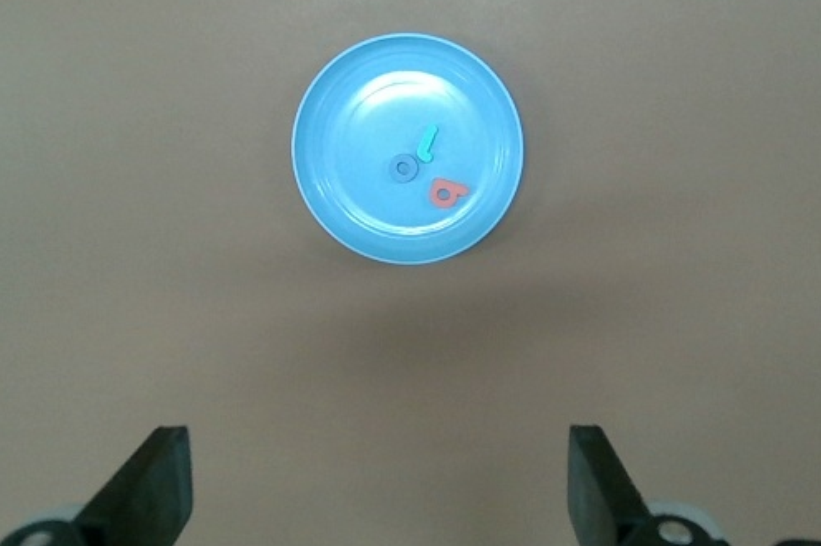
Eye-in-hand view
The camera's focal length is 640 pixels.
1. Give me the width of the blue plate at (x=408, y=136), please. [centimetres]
19.7 cm.
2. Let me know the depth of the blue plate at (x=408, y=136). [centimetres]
56.3 cm.
